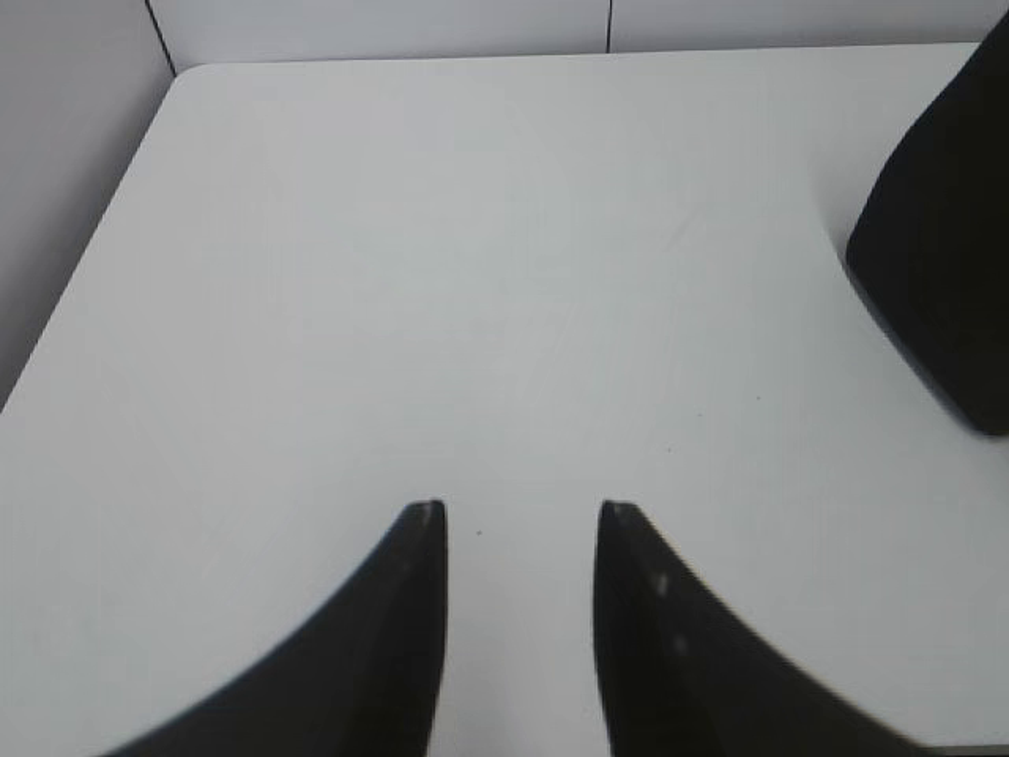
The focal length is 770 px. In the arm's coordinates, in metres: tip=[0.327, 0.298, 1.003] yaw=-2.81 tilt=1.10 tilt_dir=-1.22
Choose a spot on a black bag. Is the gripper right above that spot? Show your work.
Black bag: at (946, 254)
Where the gripper would land: below the picture
Gap right in the picture ~ 0.235 m
Gap up in the picture ~ 0.283 m
Picture right, in the arm's axes = (cos(yaw), sin(yaw)) = (cos(-2.81), sin(-2.81)) = (-0.946, -0.326)
Picture up, in the arm's axes = (-sin(yaw), cos(yaw)) = (0.326, -0.946)
Move = gap right * picture right + gap up * picture up = 0.235 * (-0.946, -0.326) + 0.283 * (0.326, -0.946) = (-0.130, -0.344) m
New position = tip + move = (0.327, 0.298) + (-0.130, -0.344) = (0.197, -0.046) m
Length of the move = sqrt((-0.130)**2 + (-0.344)**2) = 0.368 m
Lined up (within 0.02 m)? 0.368 >= 0.02, so no
